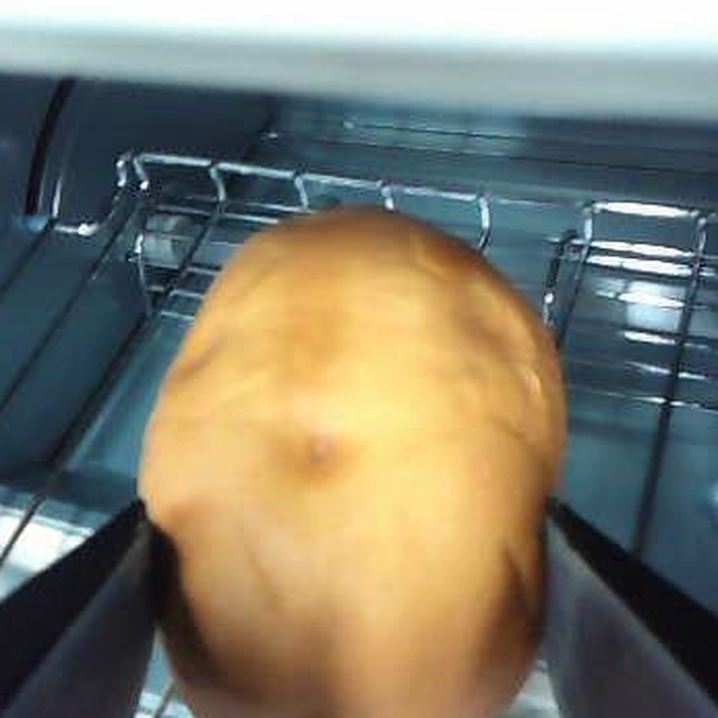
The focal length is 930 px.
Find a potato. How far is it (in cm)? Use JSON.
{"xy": [354, 483], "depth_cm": 10.7}
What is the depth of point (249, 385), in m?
0.115
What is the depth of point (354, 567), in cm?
10.5
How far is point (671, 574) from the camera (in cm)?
20.1
